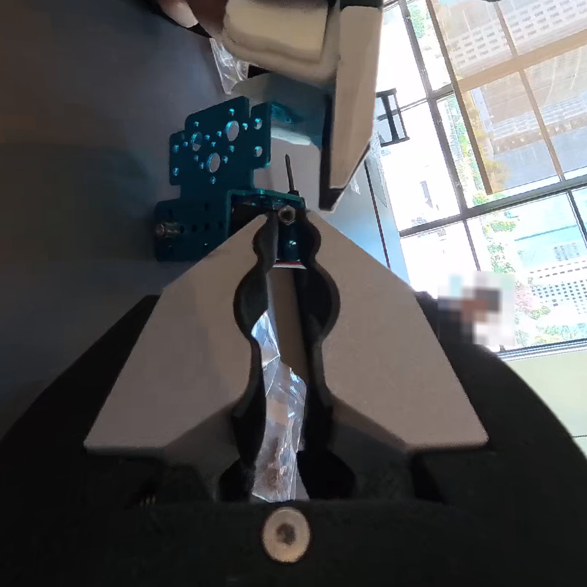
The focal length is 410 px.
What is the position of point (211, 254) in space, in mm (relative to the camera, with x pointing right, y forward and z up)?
(-22, 108, 11)

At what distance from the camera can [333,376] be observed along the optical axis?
3.05 inches

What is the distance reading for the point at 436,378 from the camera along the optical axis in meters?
0.077

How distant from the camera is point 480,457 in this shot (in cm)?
6.6

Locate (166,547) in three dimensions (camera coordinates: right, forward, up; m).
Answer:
(-0.015, 0.053, -0.030)

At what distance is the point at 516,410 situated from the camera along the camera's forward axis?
7.2 centimetres

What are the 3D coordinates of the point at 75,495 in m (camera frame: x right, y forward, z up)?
(-0.031, 0.061, -0.028)

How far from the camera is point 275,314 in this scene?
0.244 m

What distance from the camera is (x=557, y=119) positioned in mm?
3227

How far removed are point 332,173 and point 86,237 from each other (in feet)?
0.284

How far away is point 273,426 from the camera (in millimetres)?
212

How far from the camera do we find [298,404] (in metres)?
0.235

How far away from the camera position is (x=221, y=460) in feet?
0.248
